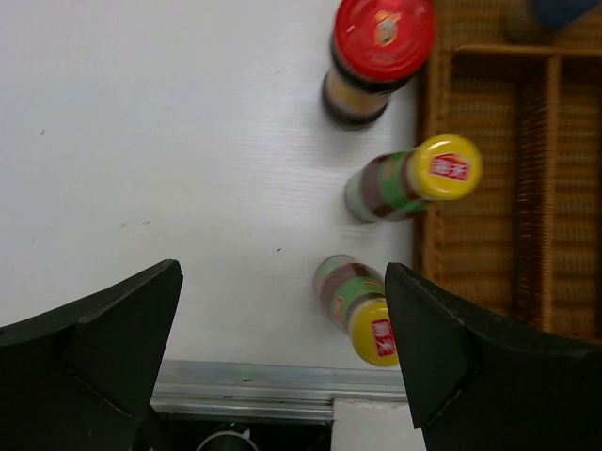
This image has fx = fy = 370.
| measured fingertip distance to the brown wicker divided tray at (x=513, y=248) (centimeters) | 30.8 |
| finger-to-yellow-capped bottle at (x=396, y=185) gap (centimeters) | 10.1 |
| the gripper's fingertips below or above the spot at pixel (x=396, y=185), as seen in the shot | below |
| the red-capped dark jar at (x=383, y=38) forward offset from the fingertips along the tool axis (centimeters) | 16.1 |
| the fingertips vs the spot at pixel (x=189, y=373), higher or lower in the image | higher |
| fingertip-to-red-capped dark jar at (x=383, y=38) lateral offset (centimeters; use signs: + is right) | +6.1 |
